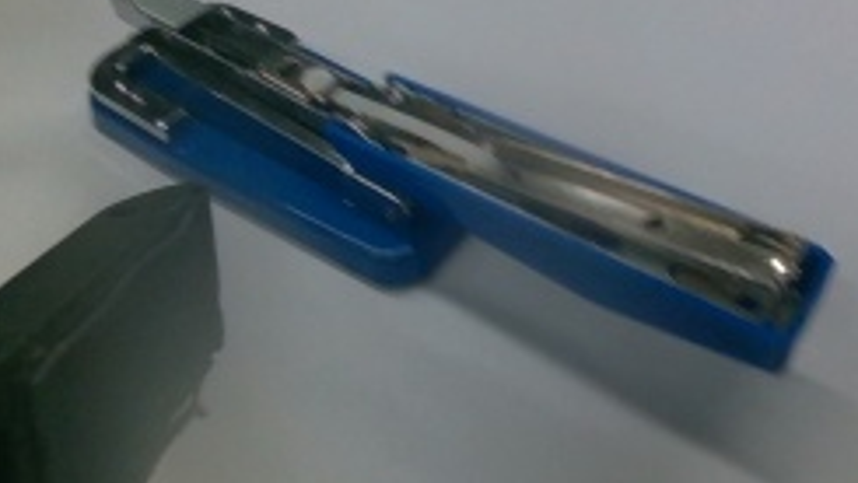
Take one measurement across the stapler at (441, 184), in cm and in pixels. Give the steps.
Actual size ≈ 4.6 cm
Edge pixels: (399, 286), (474, 109)
Size in pixels = √((474 − 399)² + (286 − 109)²) = 192 px
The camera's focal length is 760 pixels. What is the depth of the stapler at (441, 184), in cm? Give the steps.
Depth = focal length × actual size / size in pixels = 760 × 4.6 / 192 = 18.2 cm
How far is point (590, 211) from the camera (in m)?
0.15
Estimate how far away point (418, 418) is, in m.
0.16
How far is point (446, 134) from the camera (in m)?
0.17
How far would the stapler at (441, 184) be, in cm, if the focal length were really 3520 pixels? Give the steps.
Depth = focal length × actual size / size in pixels = 3520 × 4.6 / 192 = 84.3 cm
